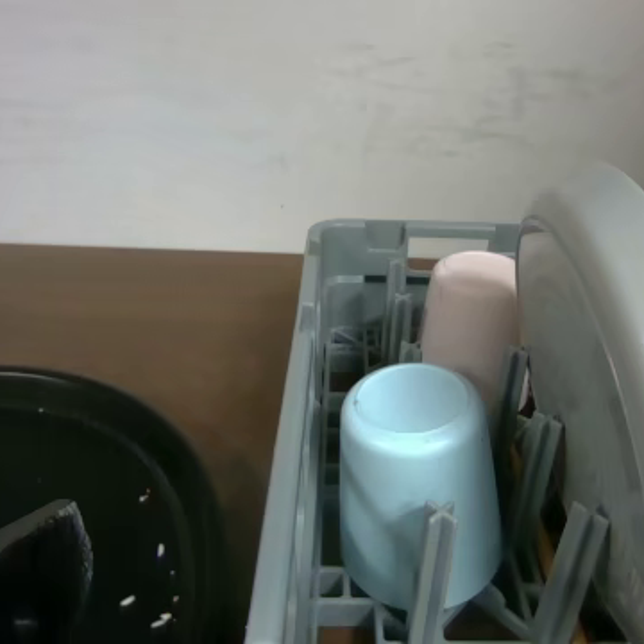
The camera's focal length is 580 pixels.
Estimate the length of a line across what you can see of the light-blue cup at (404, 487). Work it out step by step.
Actual size ≈ 6.4 cm
Endpoints: (340, 487), (496, 487)
Size in the image = 496 - 340 = 156 px
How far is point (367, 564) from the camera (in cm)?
24.1
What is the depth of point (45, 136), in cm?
56.9
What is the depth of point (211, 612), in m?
0.241
